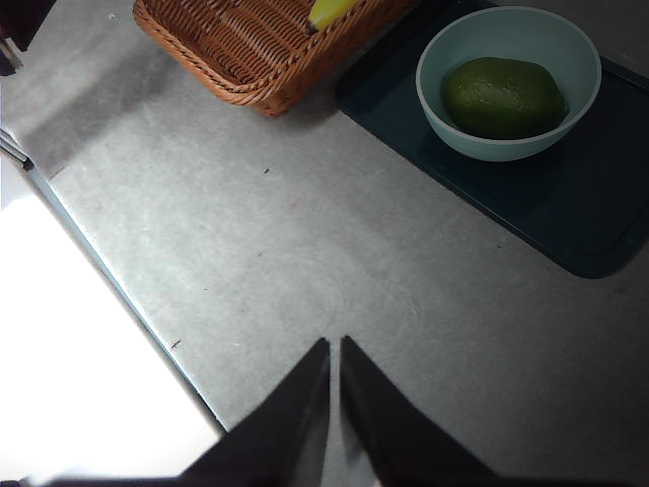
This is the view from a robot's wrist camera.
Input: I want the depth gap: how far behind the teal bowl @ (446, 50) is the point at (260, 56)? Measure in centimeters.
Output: The point at (260, 56) sits 9.4 cm further back.
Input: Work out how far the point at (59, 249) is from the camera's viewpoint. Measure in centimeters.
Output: Roughly 39.9 cm.
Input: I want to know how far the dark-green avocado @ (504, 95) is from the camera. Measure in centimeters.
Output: Maybe 31.2 cm.
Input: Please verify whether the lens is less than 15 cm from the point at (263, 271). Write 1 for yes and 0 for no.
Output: 0
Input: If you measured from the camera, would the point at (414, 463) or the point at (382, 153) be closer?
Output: The point at (414, 463) is nearer.
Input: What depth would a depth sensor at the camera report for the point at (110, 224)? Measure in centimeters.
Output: Somewhere near 40.1 cm.
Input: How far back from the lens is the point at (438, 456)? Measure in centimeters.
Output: I'd say 6.9 cm.
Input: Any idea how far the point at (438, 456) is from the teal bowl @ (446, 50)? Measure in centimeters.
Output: That's roughly 33.0 cm.
